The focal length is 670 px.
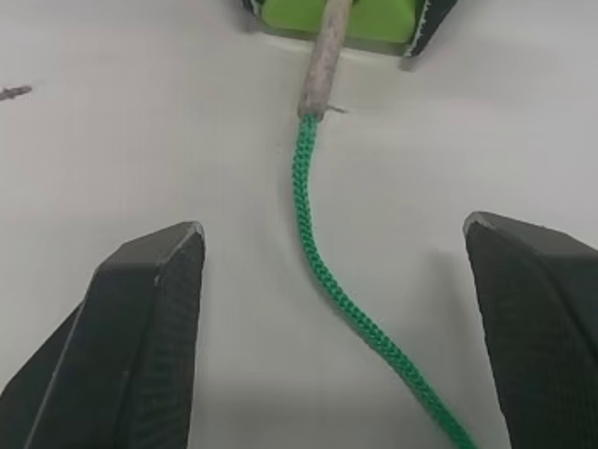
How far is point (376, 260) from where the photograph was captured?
109 mm

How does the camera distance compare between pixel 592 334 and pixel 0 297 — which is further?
pixel 0 297

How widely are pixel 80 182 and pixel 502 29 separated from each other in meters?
0.086

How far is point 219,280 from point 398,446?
0.036m

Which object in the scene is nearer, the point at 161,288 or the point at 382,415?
the point at 161,288

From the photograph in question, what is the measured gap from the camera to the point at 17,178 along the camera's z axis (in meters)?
0.112

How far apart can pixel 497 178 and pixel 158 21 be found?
71mm

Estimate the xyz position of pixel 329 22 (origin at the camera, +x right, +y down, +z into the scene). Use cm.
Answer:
(0.5, -3.5, 11.5)

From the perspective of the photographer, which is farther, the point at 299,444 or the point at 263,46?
the point at 263,46

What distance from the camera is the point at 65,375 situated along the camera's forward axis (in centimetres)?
6.2

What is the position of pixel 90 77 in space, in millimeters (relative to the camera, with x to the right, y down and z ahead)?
(-39, -28, 122)

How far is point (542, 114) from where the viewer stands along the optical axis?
0.124 m

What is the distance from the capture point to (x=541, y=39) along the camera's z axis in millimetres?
131

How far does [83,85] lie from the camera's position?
0.398 feet

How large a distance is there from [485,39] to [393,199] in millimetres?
42

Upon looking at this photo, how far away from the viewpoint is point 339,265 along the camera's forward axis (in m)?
0.108

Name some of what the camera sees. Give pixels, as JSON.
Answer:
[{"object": "green lace", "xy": [305, 222]}]

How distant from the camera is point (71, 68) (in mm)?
123
